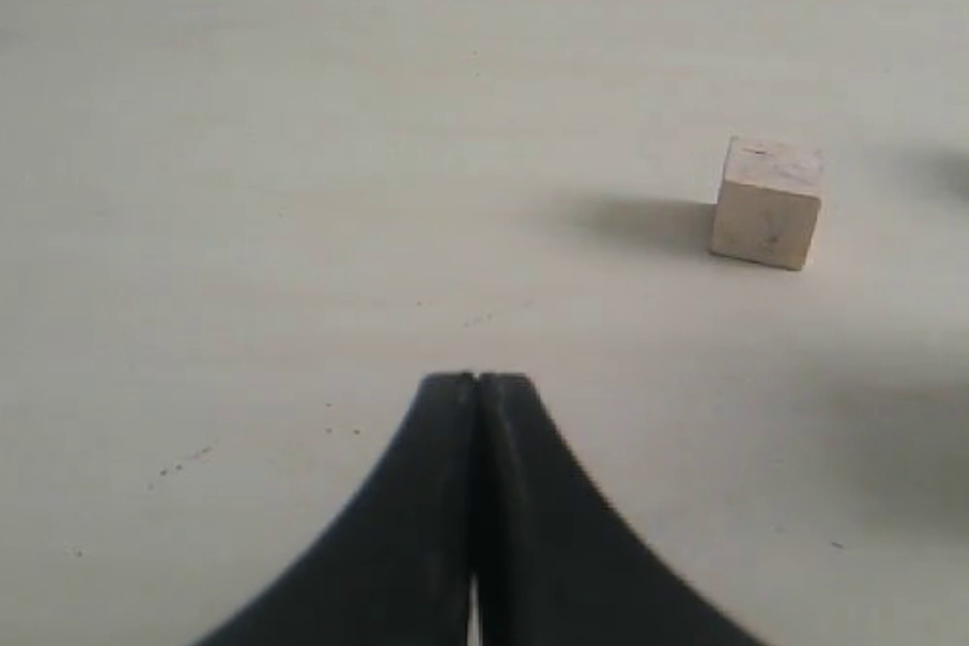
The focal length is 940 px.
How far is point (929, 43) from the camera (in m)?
0.59
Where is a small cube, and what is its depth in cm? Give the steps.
Location: (768, 214)
Opposite edges: (757, 263), (780, 144)
Span in the image = √((780 - 757)² + (263 - 144)²) = 121 px
Actual span ≈ 5.3 cm
Distance = focal length · actual span / span in the image = 940 · 5.3 / 121 = 41.2 cm
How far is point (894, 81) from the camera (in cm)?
54.9
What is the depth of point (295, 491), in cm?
31.5
